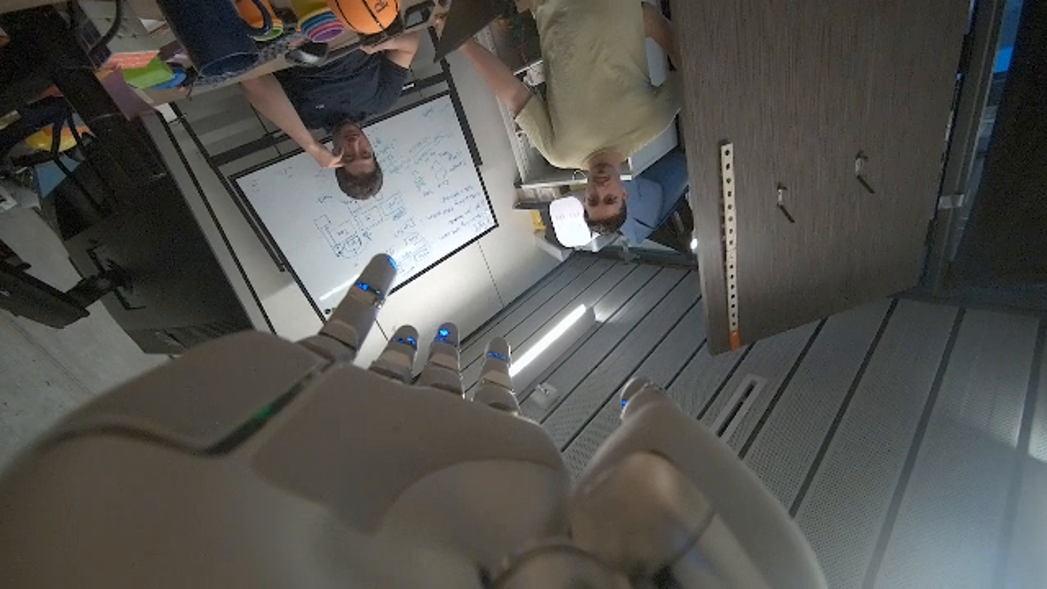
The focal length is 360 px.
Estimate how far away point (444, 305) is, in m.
2.581
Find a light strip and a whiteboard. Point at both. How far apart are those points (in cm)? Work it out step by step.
Light strip: pixel (573, 318), depth ≈ 229.4 cm
Whiteboard: pixel (427, 215), depth ≈ 211.5 cm
Gap across the image ≈ 104.4 cm
Depth gap = 229.4 - 211.5 = 17.9 cm
Straight-line distance = sqrt(gap across the image^2 + depth gap^2) = sqrt(104.4^2 + 17.9^2) = 105.9 cm
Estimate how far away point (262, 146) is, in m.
1.637
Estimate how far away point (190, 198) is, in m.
0.543
